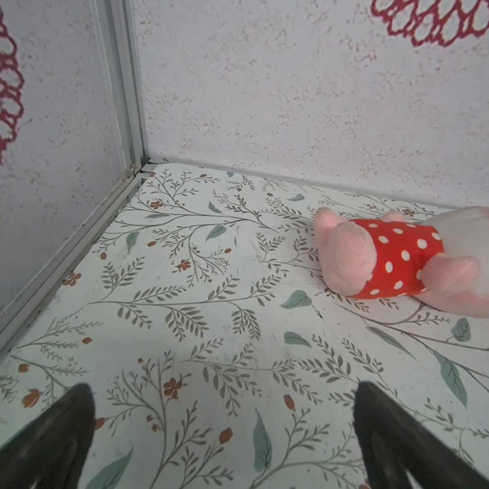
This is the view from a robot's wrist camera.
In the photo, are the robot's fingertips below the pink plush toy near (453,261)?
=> Yes.
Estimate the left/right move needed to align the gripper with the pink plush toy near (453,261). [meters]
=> Right: 0.161 meters.
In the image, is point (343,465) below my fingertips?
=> Yes.
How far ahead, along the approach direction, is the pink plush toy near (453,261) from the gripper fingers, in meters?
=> 0.102 meters.
